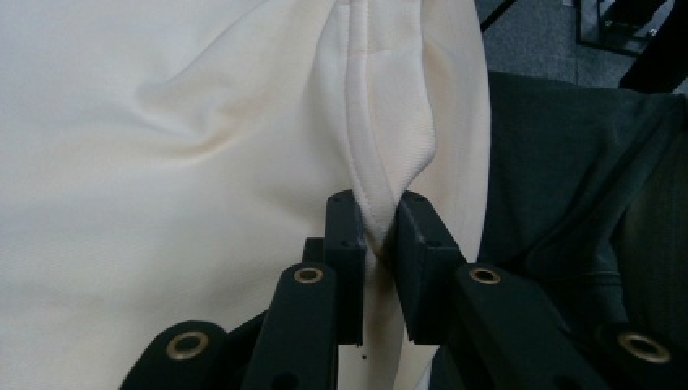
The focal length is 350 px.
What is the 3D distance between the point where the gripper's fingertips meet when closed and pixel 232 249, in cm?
5.7

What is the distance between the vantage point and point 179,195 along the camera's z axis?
145 mm

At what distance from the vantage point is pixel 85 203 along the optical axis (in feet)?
0.47

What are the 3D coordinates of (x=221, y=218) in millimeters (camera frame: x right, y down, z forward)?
(-48, 10, 139)

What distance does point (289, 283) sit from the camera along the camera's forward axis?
0.228 ft

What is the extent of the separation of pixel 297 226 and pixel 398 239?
5.1 cm

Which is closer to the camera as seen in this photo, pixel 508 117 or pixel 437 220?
pixel 437 220

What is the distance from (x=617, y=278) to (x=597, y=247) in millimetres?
26

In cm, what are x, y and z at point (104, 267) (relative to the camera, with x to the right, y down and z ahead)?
(-9.1, 2.8, 13.3)

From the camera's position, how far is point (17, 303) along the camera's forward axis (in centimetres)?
12.6

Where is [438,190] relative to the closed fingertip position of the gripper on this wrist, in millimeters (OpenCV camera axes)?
(27, -8, 24)

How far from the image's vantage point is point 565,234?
30.4 centimetres

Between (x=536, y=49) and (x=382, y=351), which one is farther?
(x=536, y=49)

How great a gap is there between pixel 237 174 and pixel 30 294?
0.09 meters

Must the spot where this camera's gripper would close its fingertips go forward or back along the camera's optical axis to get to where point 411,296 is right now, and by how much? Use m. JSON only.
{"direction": "back", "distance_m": 0.031}

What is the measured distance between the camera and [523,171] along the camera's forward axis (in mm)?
314

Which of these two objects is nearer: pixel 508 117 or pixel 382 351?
pixel 382 351

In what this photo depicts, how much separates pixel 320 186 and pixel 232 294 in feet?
0.17

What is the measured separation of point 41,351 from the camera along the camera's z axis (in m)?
0.12

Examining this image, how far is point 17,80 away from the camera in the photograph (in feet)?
0.55

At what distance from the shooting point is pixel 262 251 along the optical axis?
131mm

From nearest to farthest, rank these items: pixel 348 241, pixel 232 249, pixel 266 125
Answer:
1. pixel 348 241
2. pixel 232 249
3. pixel 266 125

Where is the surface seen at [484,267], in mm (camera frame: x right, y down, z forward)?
(30, 15, 74)

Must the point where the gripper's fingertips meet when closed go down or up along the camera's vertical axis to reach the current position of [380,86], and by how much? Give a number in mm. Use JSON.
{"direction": "up", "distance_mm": 39}

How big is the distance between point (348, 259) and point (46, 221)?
136 millimetres

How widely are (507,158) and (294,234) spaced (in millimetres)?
254

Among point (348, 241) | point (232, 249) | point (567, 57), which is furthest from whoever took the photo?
point (567, 57)
